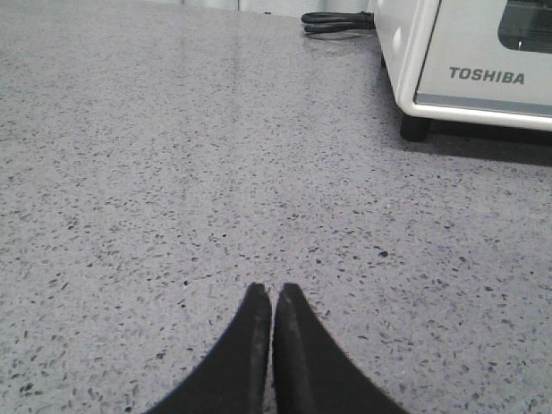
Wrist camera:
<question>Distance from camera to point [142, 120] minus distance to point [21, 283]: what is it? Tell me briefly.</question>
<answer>Around 12.1cm deeper.</answer>
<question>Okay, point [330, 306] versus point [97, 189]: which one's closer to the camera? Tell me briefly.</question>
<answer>Pretty sure it's point [330, 306].</answer>
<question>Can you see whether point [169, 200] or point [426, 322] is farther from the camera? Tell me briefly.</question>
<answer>The more distant is point [169, 200].</answer>
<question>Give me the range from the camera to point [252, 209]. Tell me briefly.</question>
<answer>Estimated at 22.8cm.</answer>
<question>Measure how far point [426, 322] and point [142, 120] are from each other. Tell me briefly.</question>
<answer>Somewhere around 22.3cm.</answer>
